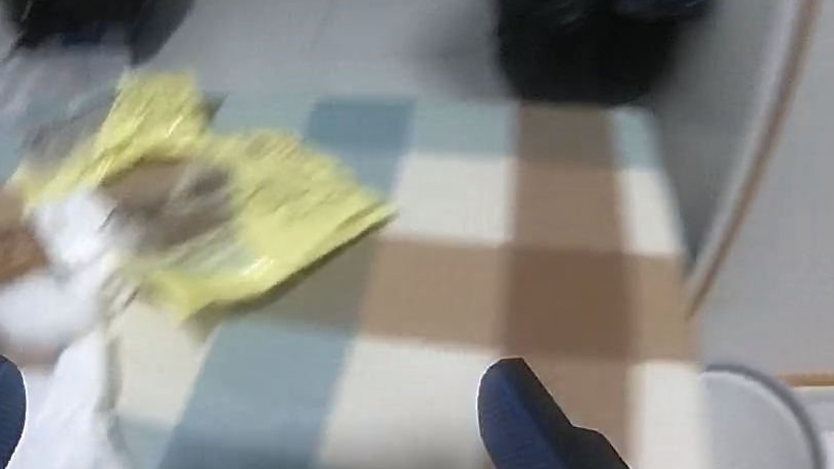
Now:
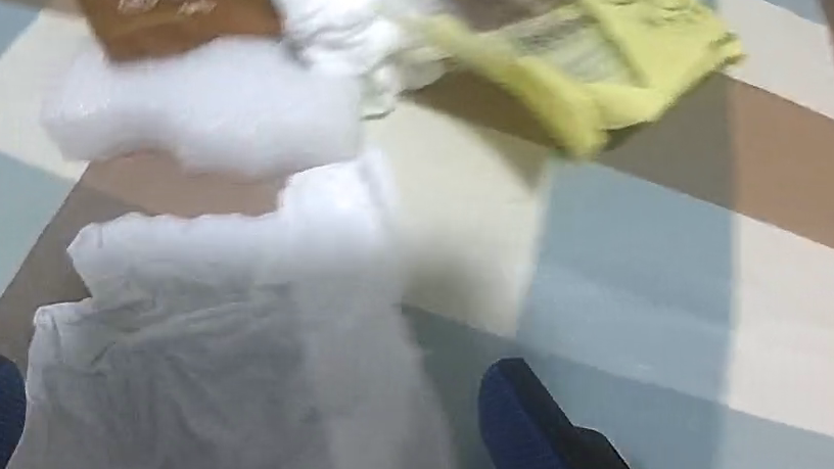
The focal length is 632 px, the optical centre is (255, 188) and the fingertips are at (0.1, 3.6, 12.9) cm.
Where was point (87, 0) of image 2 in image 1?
out of view
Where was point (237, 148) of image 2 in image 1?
[36, 340]
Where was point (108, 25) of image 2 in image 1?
out of view
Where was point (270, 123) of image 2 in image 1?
[47, 323]
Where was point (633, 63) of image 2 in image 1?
[262, 254]
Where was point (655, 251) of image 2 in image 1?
[279, 371]
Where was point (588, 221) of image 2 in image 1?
[234, 358]
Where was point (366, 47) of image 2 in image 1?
[97, 273]
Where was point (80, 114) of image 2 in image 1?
out of view
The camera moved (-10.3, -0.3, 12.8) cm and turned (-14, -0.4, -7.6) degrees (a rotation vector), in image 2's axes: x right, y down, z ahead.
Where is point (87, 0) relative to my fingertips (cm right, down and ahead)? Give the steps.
In image 1: out of view, so can't triangulate
Depth by eye ≈ 19.1 cm
Right of the camera ≈ -5.4 cm
Down from the camera ≈ -6.0 cm
From the fingertips = (right, down, depth) − fingertips = (-5.4, -6.0, 19.1) − (0.1, 3.6, 12.9) = (-5.5, -9.6, 6.2) cm
Would closing now pinch that exact spot? no
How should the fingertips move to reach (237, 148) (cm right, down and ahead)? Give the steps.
In image 1: (36, 340)
Lens distortion: too large to triangulate
Depth by eye ≈ 15.9 cm
Right of the camera = (x − centre x) × depth / focal length = (237 − 255) × 15.9 / 632 = -0.5 cm
Down from the camera = (y − centre y) × depth / focal length = (148 − 188) × 15.9 / 632 = -1.0 cm
From the fingertips = (right, down, depth) − fingertips = (-0.5, -1.0, 15.9) − (0.1, 3.6, 12.9) = (-0.6, -4.6, 3.0) cm
Would closing now pinch that exact spot? no
